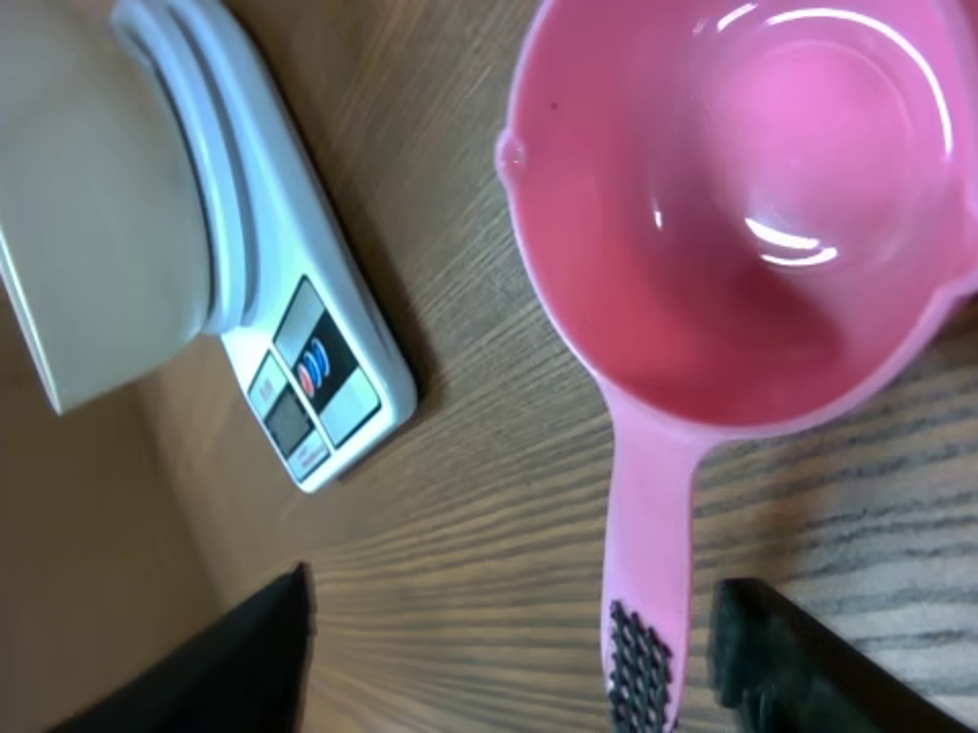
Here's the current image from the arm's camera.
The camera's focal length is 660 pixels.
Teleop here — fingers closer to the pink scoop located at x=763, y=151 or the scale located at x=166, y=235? the pink scoop
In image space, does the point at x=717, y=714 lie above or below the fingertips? below
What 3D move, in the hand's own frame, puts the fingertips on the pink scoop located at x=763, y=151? 39 mm right; 58 mm up; 42 mm forward
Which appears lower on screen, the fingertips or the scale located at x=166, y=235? the fingertips
